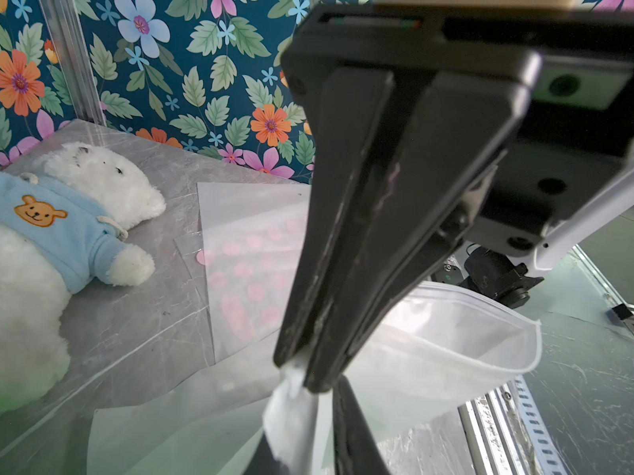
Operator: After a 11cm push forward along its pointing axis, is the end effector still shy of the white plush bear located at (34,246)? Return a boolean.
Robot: True
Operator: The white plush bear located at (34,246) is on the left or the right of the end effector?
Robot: The white plush bear located at (34,246)? left.
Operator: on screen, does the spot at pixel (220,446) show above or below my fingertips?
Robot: In the image, the spot at pixel (220,446) is below the fingertips.
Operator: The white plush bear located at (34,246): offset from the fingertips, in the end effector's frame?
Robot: Go 28.3cm to the left, 3.6cm down and 16.9cm forward.
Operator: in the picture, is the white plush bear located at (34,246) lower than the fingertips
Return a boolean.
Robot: False.
